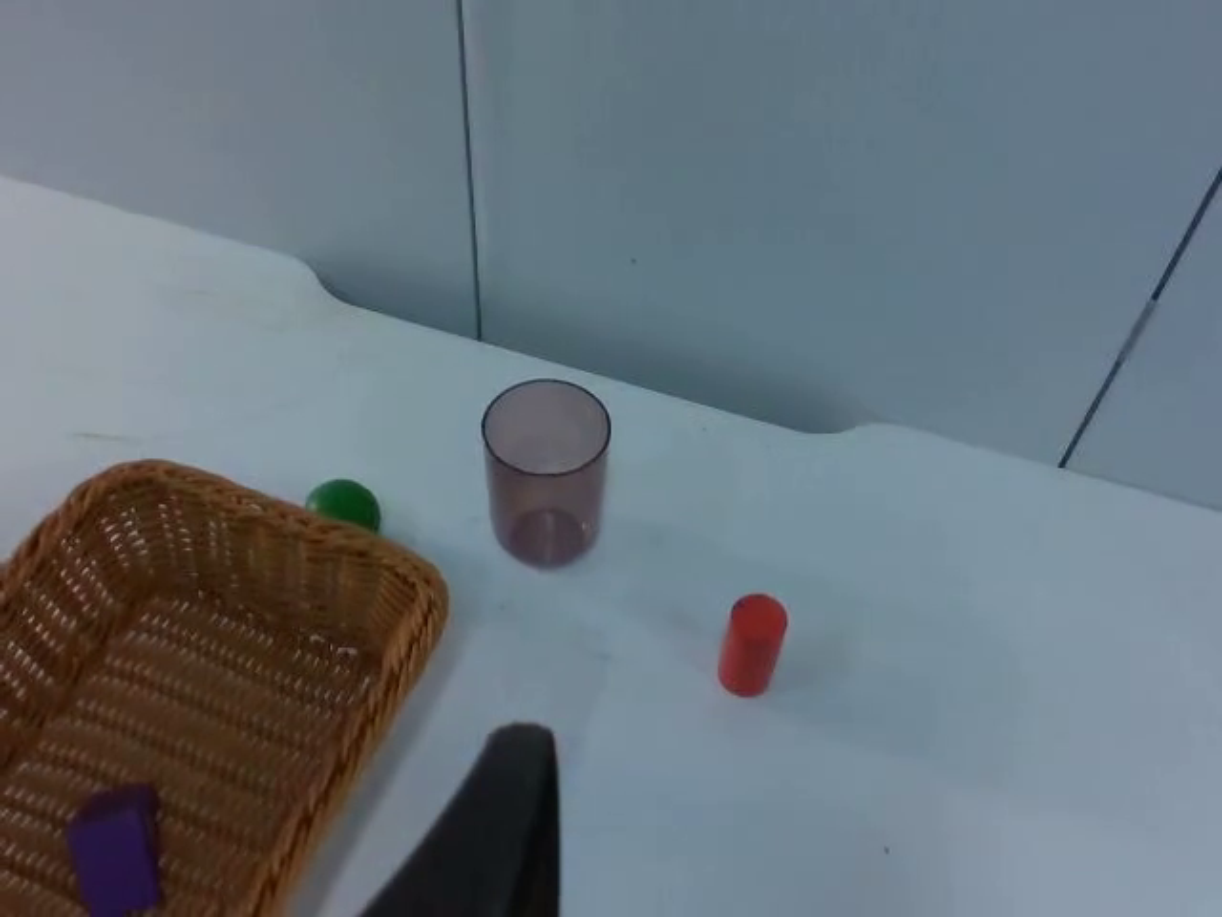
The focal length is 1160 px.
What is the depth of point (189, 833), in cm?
56.2
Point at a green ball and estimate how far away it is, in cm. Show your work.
Pixel: (346, 501)
Edge pixels: (313, 490), (379, 511)
Apparent span = √((379 - 313)² + (511 - 490)²) = 69 px
True span ≈ 3.8 cm
Depth = focal length × true span / apparent span = 1160 × 3.8 / 69 = 63.9 cm
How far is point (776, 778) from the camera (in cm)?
60.6
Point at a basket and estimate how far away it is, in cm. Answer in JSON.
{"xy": [218, 644], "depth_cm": 62.8}
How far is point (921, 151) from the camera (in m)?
0.62
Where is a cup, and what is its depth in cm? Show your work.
Pixel: (545, 425)
Edge pixels: (546, 379), (546, 566)
Apparent span = 566 - 379 = 187 px
True span ≈ 11.0 cm
Depth = focal length × true span / apparent span = 1160 × 11.0 / 187 = 68.2 cm
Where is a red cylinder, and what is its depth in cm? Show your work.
Pixel: (757, 625)
Edge pixels: (724, 637), (779, 652)
Apparent span = √((779 - 724)² + (652 - 637)²) = 57 px
True span ≈ 2.9 cm
Depth = focal length × true span / apparent span = 1160 × 2.9 / 57 = 59.0 cm
